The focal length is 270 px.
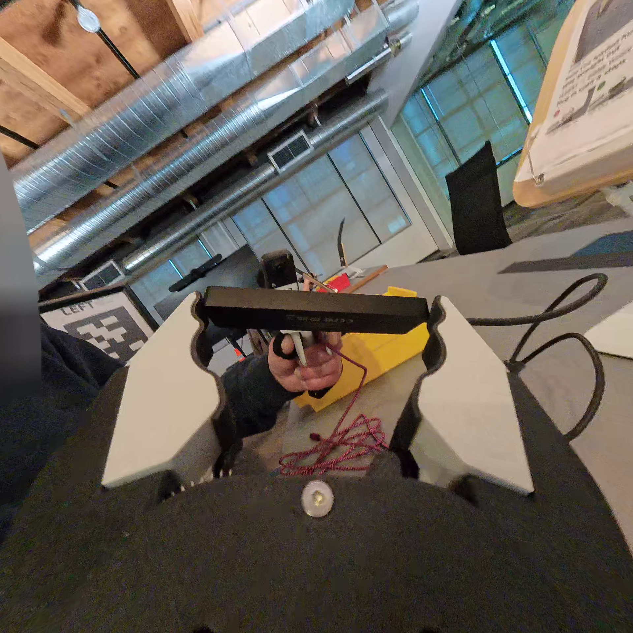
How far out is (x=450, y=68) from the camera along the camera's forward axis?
4.951 meters

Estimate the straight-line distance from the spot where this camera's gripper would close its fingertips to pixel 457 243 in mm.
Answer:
1574

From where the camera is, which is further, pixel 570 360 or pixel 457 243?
pixel 457 243

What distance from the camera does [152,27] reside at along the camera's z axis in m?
2.233

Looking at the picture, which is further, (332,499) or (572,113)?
(572,113)

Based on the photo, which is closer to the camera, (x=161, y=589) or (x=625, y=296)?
(x=161, y=589)

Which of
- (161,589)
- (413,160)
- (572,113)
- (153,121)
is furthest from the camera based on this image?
(413,160)

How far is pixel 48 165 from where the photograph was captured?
2.219 meters

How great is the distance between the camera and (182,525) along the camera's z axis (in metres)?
0.046

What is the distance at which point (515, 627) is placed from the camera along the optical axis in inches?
1.44

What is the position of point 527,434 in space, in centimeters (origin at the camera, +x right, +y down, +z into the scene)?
(5.2, 2.9, 6.5)

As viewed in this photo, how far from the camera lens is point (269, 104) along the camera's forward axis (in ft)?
9.705

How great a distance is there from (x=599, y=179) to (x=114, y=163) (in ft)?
11.249

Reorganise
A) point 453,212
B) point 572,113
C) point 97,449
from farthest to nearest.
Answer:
point 453,212 > point 572,113 > point 97,449

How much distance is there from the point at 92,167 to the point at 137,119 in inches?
24.79

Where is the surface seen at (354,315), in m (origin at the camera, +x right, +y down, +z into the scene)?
(0.018, -0.001, 0.125)

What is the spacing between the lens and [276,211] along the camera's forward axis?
4.979 meters

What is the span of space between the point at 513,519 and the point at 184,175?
12.865 ft

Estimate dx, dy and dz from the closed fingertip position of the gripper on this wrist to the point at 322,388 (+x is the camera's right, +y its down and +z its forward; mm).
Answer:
(8, 107, 191)

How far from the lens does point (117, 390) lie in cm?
7.6

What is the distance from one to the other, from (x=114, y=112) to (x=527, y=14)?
710.5cm

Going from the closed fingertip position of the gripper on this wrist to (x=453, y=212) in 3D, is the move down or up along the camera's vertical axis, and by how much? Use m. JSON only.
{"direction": "up", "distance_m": 0.553}

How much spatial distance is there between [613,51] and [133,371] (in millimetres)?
416

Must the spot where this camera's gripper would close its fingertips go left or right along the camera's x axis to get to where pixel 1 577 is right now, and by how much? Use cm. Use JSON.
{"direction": "left", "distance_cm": 5.2}

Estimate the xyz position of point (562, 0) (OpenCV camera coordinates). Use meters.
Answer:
(3.733, -4.789, 4.029)

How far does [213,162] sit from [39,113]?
1.483m

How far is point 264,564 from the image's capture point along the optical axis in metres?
0.042
